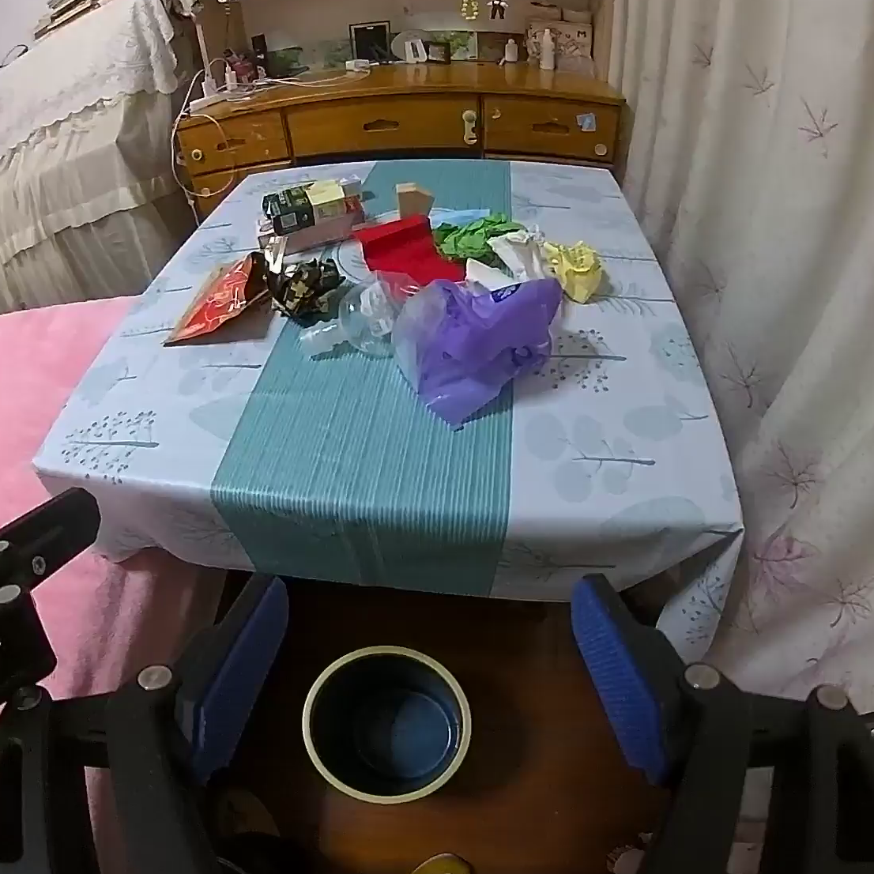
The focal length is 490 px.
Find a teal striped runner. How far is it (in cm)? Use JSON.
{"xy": [340, 480], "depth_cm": 40.5}
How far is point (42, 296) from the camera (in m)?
1.575
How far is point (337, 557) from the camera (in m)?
0.456
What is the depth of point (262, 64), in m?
1.422
